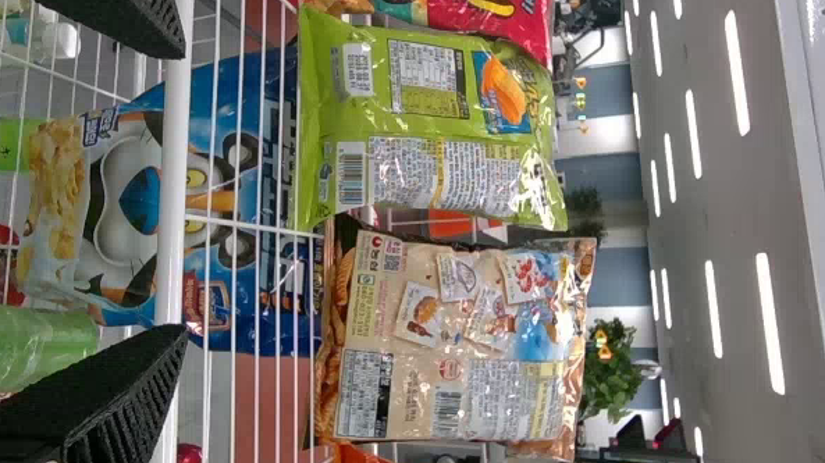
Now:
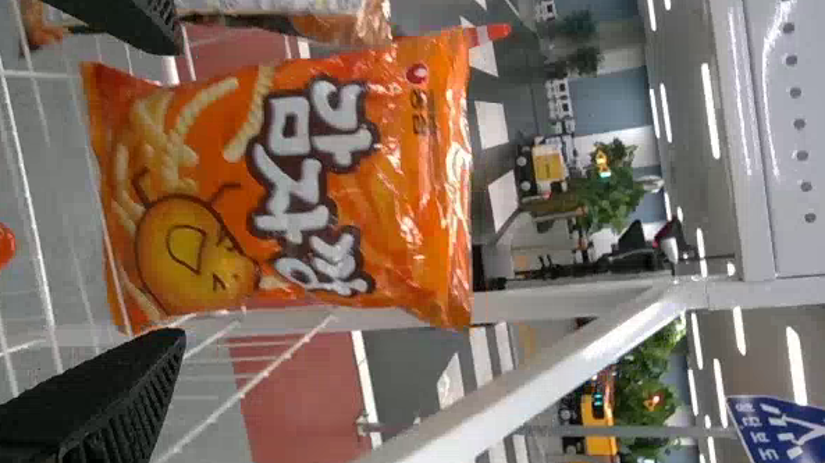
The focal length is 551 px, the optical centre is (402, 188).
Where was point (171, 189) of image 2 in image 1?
out of view
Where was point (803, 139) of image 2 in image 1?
out of view
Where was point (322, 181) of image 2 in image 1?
out of view
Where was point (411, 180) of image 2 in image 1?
out of view
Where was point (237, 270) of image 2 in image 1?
out of view
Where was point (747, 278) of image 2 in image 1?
out of view
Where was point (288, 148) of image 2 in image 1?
out of view
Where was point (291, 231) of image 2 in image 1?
out of view
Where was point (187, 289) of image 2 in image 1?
out of view
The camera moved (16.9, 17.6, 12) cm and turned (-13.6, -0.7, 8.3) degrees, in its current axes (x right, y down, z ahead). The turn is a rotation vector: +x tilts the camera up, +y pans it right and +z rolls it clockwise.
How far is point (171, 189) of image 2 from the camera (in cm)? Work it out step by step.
Same point in image 1: out of view, so can't triangulate
Depth ≈ 29.7 cm
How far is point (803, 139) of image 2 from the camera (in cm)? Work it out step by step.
Same point in image 1: out of view, so can't triangulate
Depth ≈ 28.8 cm
